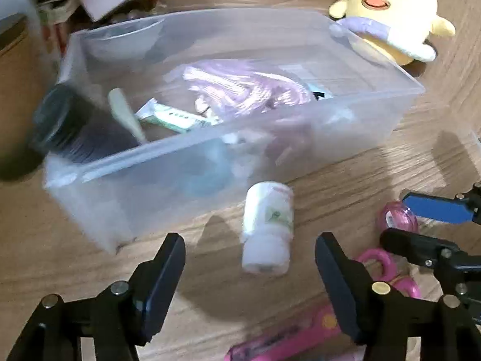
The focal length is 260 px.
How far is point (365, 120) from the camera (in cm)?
16.4
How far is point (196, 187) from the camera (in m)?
0.13
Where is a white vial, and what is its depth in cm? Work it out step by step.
Pixel: (268, 206)
Edge pixels: (243, 226), (292, 229)
Span in the image = sqrt((292 - 243)^2 + (229 - 226)^2) = 49 px
True span: about 2.7 cm
Depth = focal length * true span / span in the image = 260 * 2.7 / 49 = 14.3 cm
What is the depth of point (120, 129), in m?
0.09
